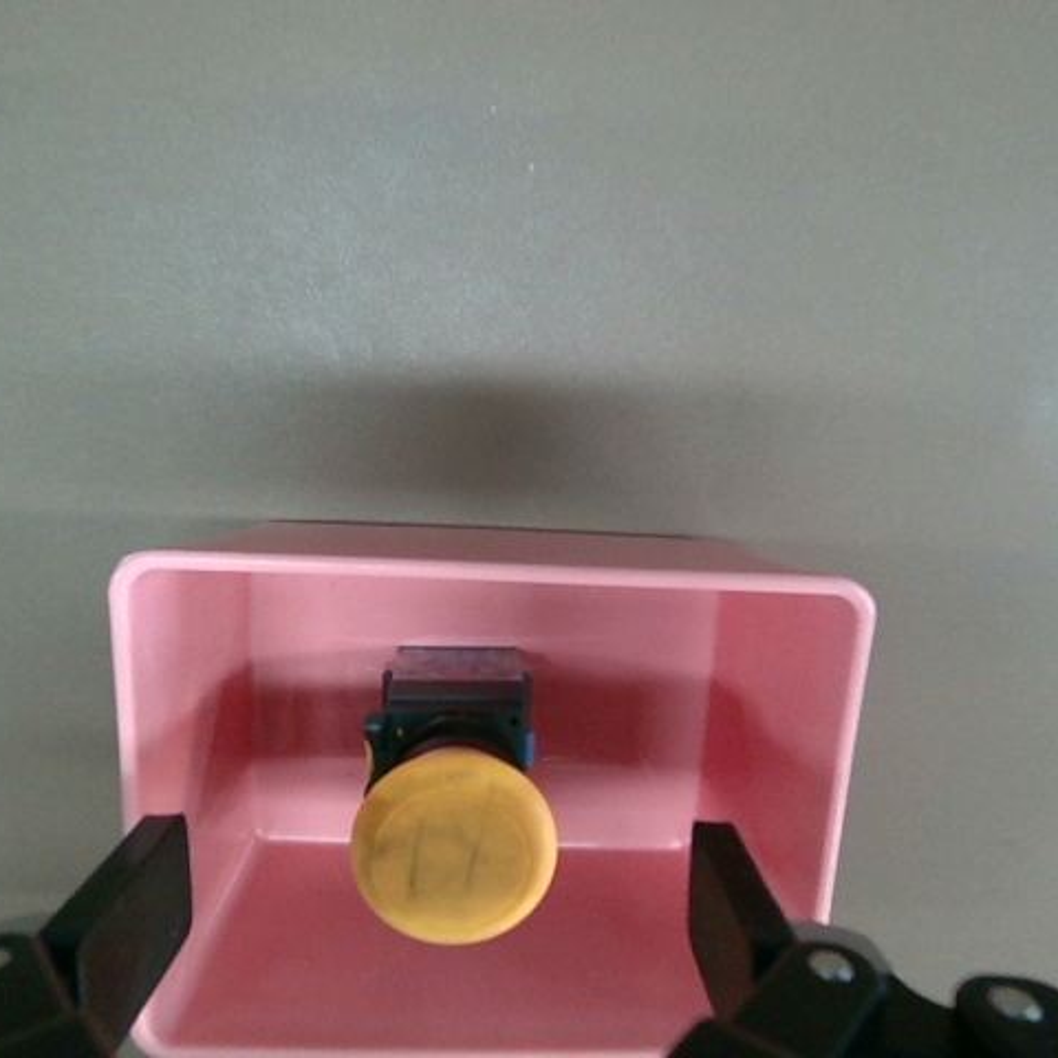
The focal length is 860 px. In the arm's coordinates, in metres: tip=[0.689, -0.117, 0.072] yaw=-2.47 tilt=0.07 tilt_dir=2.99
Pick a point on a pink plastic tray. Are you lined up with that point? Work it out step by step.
Pink plastic tray: at (170, 728)
Spot straight below the gripper: (447, 842)
Gap right in the image ≈ -0.056 m
Gap up in the image ≈ 0.018 m
Image right, in the arm's axes = (cos(yaw), sin(yaw)) = (cos(-2.47), sin(-2.47)) = (-0.783, -0.622)
Image up, in the arm's axes = (-sin(yaw), cos(yaw)) = (0.622, -0.783)
Move = gap right * image right + gap up * image up = -0.056 * (-0.783, -0.622) + 0.018 * (0.622, -0.783) = (0.055, 0.021) m
New position = tip + move = (0.689, -0.117) + (0.055, 0.021) = (0.744, -0.096) m
Distance to move = sqrt(0.055^2 + 0.021^2) = 0.059 m
Lined up (within 0.02 m)? 0.059 >= 0.02, so no
